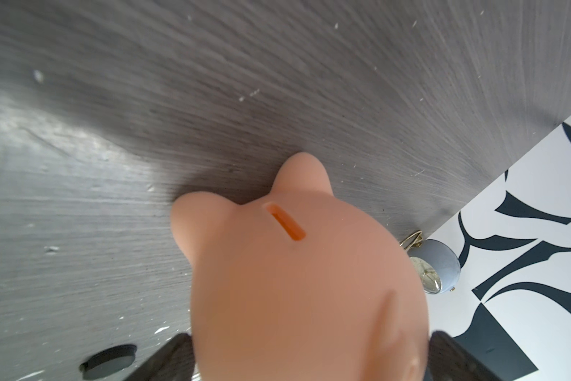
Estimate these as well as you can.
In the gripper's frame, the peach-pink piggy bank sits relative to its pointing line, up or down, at 2.8 cm up.
